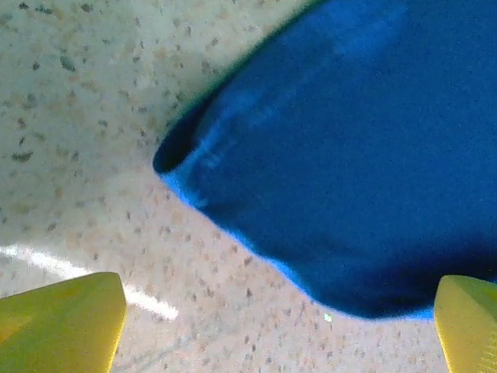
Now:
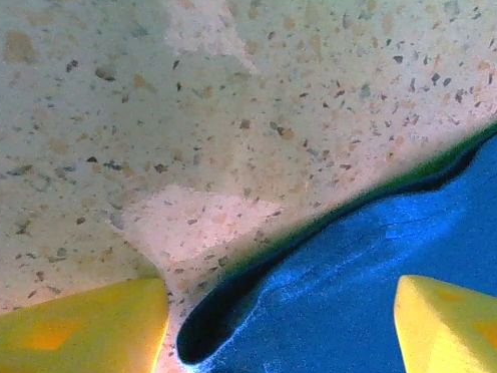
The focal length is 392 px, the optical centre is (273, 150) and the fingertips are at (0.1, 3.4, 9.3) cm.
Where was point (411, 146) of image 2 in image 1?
out of view
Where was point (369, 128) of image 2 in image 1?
out of view
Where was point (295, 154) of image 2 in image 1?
out of view
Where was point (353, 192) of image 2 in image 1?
[284, 11]
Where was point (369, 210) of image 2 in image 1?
[304, 23]
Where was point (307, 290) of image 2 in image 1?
[270, 116]
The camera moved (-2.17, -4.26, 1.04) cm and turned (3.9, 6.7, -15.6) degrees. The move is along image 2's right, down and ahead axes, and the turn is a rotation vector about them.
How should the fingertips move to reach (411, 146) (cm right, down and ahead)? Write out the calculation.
In image 1: out of view, so can't triangulate
Depth ≈ 10.6 cm
Right of the camera = (x - centre x) × depth / focal length = (411 - 273) × 10.6 / 392 = 3.7 cm
Down from the camera = (y - centre y) × depth / focal length = (146 - 150) × 10.6 / 392 = -0.1 cm
From the fingertips = (right, down, depth) - fingertips = (3.7, -0.1, 10.6) - (0.1, 3.4, 9.3) = (3.6, -3.5, 1.3) cm
Would the fingertips close on that exact spot? no
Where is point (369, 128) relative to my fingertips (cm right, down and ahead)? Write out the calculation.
In image 1: out of view, so can't triangulate
Depth ≈ 9.7 cm
Right of the camera = (x - centre x) × depth / focal length = (369 - 273) × 9.7 / 392 = 2.4 cm
Down from the camera = (y - centre y) × depth / focal length = (128 - 150) × 9.7 / 392 = -0.5 cm
From the fingertips = (right, down, depth) - fingertips = (2.4, -0.5, 9.7) - (0.1, 3.4, 9.3) = (2.3, -3.9, 0.4) cm
Would the fingertips close on that exact spot? no
